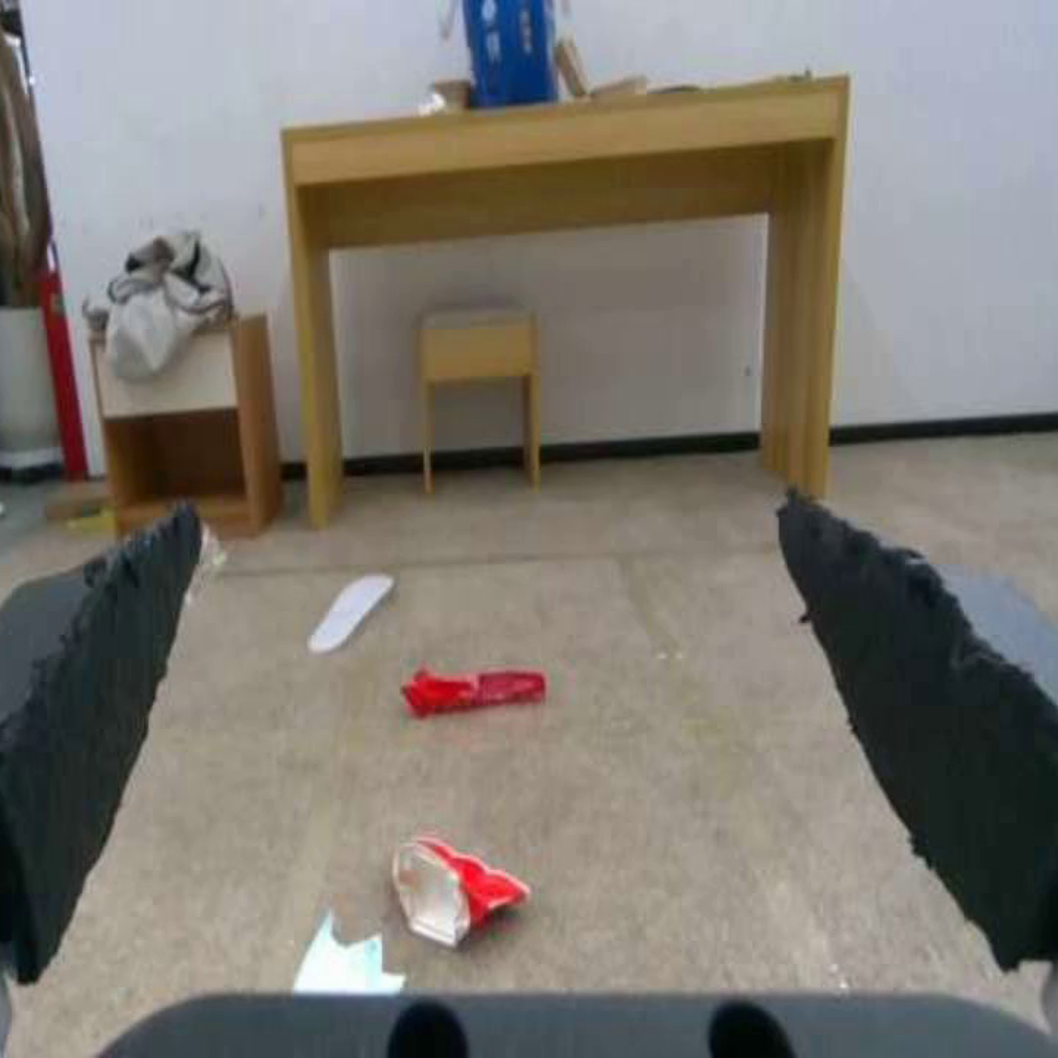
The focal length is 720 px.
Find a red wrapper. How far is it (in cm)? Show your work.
Pixel: (473, 686)
Edges: (403, 692), (545, 692)
Size in the image = 545 − 403 = 142 px
True size ≈ 22.9 cm
Depth = focal length × true size ÷ size in the image = 720 × 22.9 ÷ 142 = 116.1 cm
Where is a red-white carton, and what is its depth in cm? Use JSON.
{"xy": [453, 885], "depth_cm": 76.7}
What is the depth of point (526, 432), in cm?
218.7
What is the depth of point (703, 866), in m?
0.828
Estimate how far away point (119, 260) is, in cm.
236.2
